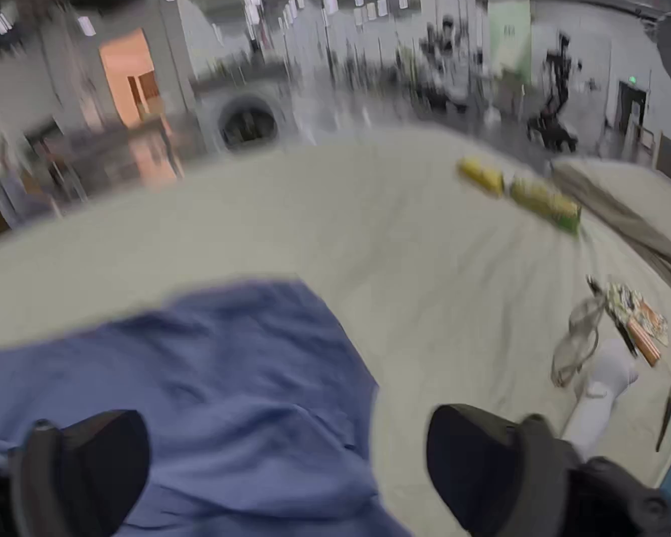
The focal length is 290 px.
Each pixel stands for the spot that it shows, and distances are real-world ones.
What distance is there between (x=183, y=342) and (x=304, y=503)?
0.670 ft

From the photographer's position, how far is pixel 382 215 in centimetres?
48.8

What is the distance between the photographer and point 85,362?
260 mm

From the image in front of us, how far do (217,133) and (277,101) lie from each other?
426 mm

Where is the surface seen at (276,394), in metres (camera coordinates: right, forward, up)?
(-0.051, 0.240, -0.115)

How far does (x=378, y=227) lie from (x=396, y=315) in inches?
7.05

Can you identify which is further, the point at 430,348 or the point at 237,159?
the point at 237,159

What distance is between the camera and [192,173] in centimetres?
75.5

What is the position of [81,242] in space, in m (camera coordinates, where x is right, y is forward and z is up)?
(-0.621, 0.512, 0.069)

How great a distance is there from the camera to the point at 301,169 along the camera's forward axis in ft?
2.201

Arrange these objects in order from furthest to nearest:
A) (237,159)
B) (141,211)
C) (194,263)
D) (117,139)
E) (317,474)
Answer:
(117,139) > (237,159) > (141,211) > (194,263) > (317,474)

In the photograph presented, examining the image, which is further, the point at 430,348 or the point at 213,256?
the point at 213,256

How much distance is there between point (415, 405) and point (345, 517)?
0.386ft

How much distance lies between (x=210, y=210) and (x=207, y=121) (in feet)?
4.288

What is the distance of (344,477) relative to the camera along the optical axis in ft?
0.613

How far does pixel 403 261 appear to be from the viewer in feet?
1.294

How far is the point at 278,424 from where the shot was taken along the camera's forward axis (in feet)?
0.717

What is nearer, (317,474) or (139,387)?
(317,474)

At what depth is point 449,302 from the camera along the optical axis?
0.334m

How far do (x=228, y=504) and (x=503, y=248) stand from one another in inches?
18.87

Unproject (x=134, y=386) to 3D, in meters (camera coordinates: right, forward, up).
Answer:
(-0.217, 0.243, -0.132)

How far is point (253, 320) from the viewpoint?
0.300 metres

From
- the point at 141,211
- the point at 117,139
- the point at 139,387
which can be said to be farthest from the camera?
the point at 117,139
